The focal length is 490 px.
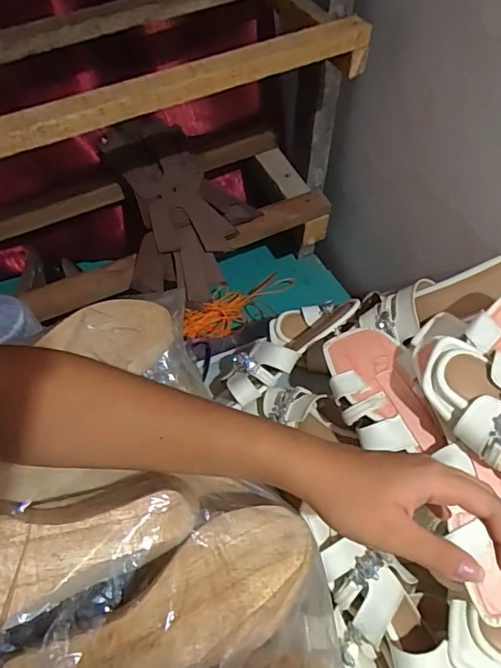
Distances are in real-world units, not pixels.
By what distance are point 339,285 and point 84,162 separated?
47.2 cm

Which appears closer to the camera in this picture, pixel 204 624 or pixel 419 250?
pixel 204 624

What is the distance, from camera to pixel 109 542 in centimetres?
30.2

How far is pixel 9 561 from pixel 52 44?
1.826 ft

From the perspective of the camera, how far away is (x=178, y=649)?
288mm

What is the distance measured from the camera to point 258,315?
0.860 metres

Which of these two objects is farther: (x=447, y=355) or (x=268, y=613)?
(x=447, y=355)

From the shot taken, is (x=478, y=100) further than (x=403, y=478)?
Yes

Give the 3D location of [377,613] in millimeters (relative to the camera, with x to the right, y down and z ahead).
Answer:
(109, 240, 420)

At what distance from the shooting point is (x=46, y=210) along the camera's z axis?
729 mm

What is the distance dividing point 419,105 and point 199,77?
0.332m

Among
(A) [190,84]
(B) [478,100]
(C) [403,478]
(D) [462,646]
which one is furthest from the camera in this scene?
(B) [478,100]

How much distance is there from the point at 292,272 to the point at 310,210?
7.25 inches

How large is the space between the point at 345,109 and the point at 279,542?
0.603m

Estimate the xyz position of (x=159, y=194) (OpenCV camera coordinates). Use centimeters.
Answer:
(-12.9, -19.7, 69.1)

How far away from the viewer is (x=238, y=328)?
0.838 meters

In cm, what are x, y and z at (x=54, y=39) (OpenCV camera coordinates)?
(-22.8, -34.4, 57.0)

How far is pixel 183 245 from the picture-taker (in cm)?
65.5

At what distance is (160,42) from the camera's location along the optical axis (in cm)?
67.8

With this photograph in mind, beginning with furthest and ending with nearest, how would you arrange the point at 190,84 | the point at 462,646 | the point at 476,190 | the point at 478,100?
the point at 476,190, the point at 478,100, the point at 190,84, the point at 462,646

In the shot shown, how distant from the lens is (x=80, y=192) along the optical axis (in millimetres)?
760

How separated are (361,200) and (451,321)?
0.334 meters

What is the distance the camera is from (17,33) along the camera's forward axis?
21.80 inches
